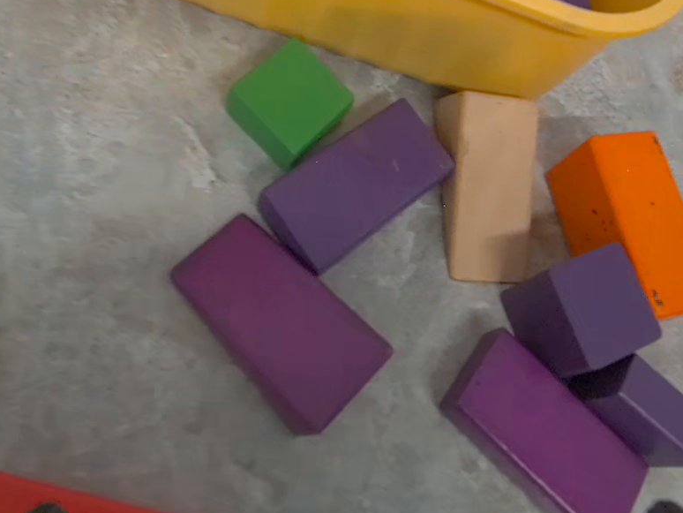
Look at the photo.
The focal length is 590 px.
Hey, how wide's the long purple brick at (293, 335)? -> 3.0 cm, roughly.
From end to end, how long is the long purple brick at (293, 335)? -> 6.0 cm, roughly.
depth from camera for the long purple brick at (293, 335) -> Approximately 16.2 cm.
